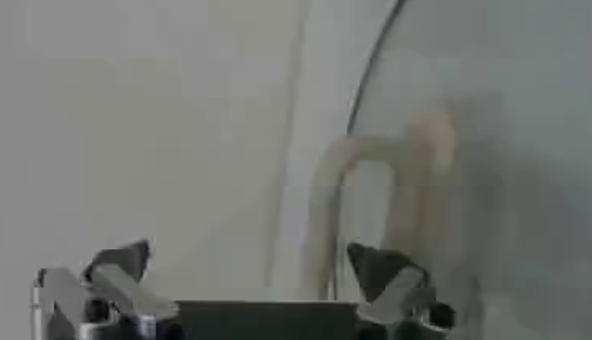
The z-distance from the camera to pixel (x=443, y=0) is 26 centimetres.
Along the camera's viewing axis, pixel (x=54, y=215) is 48 centimetres out.
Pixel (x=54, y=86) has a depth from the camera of 45 centimetres.
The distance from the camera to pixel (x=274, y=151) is 52 centimetres.
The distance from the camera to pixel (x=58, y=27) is 44 centimetres.
